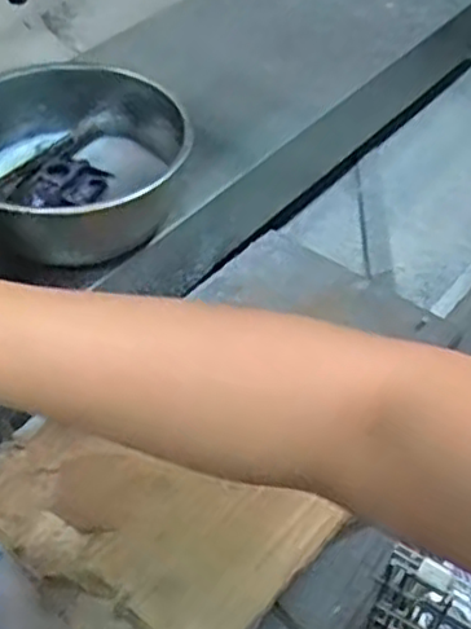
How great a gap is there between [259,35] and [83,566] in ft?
1.887

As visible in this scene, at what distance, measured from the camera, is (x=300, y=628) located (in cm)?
122.3

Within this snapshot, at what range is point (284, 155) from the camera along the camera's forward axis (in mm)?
928

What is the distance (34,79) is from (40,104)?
0.021m

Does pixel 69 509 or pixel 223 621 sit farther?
pixel 69 509

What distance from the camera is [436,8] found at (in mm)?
911

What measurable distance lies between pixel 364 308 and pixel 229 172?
0.168 m

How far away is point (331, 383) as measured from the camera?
33.7 centimetres

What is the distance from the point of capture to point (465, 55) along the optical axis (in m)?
1.051

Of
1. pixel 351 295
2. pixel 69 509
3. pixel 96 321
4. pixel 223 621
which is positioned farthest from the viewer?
pixel 351 295

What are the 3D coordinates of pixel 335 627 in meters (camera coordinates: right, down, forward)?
(0.152, 0.473, 1.205)

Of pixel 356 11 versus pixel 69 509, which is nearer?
pixel 69 509

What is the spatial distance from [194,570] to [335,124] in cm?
56.9

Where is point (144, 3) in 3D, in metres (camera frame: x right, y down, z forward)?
(-0.131, -0.448, 1.198)

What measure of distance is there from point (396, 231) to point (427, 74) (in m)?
0.265

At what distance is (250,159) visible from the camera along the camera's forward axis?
72.2 centimetres

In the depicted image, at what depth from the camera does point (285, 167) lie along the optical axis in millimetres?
931

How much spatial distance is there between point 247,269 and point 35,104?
22.6 centimetres

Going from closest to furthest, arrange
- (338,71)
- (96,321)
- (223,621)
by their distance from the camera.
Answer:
(96,321), (223,621), (338,71)

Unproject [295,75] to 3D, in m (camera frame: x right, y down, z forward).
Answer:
(0.060, -0.234, 0.808)

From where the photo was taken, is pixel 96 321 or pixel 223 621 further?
pixel 223 621

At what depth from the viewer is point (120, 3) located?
46.81 inches

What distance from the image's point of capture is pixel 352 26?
2.939ft
